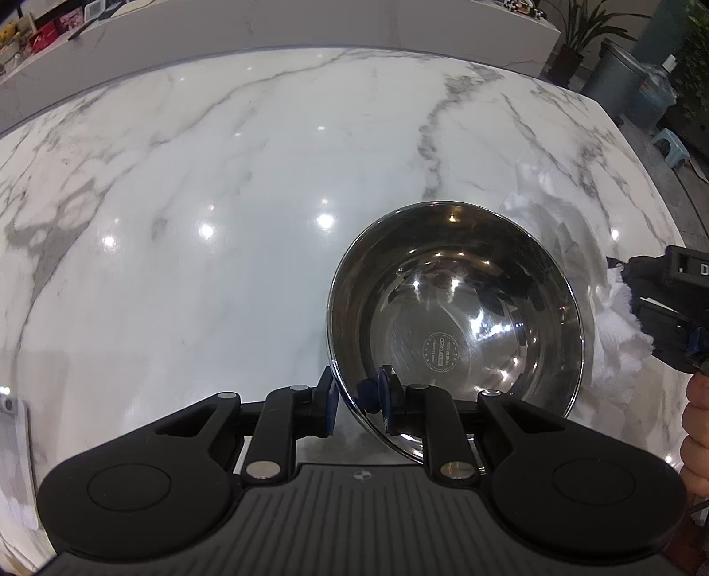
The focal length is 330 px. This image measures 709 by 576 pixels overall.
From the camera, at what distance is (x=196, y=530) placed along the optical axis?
4.0 cm

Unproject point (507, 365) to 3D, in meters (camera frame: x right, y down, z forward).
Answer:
(0.085, 0.041, 0.177)

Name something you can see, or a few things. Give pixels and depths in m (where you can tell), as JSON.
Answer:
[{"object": "marble table", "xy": [221, 221], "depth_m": 0.219}, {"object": "towel", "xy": [621, 336]}, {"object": "shiny steel bowl", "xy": [461, 319], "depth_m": 0.188}, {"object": "plant", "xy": [581, 31]}, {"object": "small stool", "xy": [671, 142]}, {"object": "grey bin", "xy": [629, 84]}]

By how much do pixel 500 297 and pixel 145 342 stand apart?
22.4cm

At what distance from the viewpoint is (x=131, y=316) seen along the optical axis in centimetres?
18.5

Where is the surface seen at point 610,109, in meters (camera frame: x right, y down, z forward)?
(1.240, -0.923, 1.090)

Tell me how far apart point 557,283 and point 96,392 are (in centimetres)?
29.6

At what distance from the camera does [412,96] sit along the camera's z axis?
30.3 centimetres

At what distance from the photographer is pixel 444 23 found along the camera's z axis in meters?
0.948

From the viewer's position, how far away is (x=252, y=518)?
46 mm

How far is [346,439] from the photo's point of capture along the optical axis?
0.176 meters

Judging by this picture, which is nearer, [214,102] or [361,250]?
[361,250]

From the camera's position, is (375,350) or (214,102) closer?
(375,350)

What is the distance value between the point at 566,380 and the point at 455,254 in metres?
0.096

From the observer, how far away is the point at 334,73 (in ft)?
1.008

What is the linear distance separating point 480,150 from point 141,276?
0.308m

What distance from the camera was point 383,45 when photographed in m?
1.049
